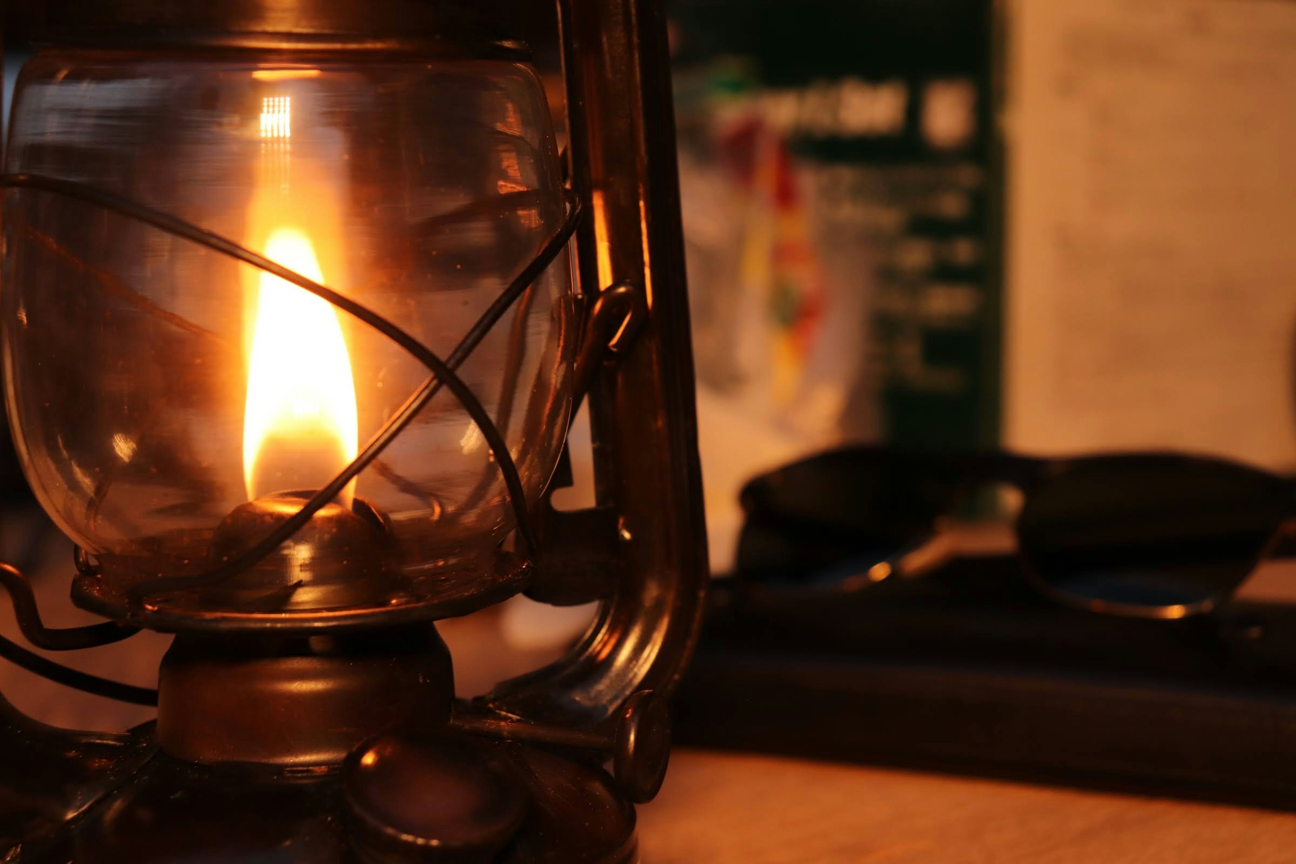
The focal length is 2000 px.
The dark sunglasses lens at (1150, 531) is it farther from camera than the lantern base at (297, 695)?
yes
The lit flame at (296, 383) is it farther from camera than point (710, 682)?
no
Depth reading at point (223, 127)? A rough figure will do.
258 millimetres
